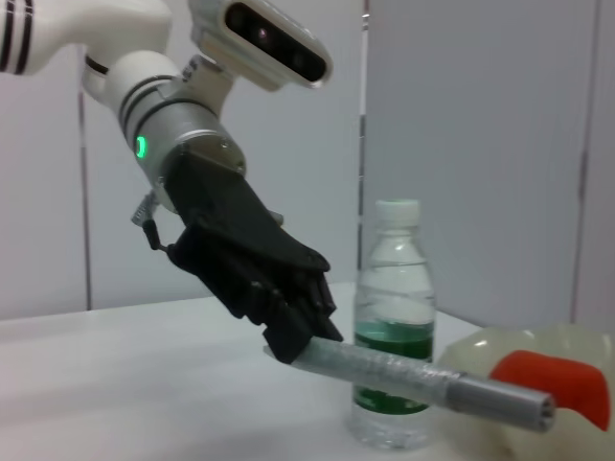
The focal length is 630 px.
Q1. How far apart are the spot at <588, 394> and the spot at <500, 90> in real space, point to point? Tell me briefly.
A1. My estimate is 39.0 cm.

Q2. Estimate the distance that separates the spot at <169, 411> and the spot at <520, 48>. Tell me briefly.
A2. About 51.2 cm apart.

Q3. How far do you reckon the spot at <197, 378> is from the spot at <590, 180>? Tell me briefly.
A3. Approximately 42.2 cm.

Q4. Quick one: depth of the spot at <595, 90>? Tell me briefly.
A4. The spot at <595, 90> sits about 60.7 cm away.

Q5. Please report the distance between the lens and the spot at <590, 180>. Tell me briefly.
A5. Maybe 61.8 cm.

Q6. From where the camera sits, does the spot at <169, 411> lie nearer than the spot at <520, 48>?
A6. yes

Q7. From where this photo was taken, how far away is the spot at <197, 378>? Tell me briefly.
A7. 59.5 cm, roughly.

